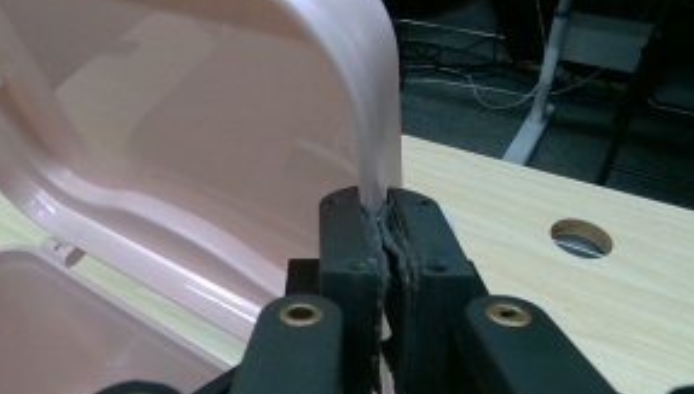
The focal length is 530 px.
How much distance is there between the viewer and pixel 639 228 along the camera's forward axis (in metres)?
0.458

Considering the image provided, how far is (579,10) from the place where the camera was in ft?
4.973

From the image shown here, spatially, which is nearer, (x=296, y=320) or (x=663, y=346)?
(x=296, y=320)

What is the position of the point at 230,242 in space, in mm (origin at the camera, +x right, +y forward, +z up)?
(-49, 221, -19)

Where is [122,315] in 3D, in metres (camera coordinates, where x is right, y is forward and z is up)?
(-0.101, 0.232, -0.053)

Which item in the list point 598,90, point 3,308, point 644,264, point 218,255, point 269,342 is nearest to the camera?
point 269,342

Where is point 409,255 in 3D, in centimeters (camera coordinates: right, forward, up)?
(1.0, 8.4, -0.9)

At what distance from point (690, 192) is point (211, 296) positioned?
159.3 centimetres

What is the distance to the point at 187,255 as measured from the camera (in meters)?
0.237

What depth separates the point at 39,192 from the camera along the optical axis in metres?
0.256

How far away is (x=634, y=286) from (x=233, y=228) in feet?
1.084

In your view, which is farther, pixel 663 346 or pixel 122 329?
pixel 663 346

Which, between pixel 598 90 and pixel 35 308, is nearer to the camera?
pixel 35 308

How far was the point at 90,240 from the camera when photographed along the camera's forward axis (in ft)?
0.843

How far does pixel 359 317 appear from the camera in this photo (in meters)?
0.078

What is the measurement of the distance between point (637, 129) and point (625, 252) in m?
1.493

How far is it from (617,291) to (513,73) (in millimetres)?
1753

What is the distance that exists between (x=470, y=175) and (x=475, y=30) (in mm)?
1757

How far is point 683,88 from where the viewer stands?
1.091m

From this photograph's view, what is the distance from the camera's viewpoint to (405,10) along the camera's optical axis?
2.139 m

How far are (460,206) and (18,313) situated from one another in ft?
1.149

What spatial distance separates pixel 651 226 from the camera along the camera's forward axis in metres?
0.460

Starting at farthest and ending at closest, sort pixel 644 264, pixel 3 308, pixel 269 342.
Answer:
1. pixel 644 264
2. pixel 3 308
3. pixel 269 342
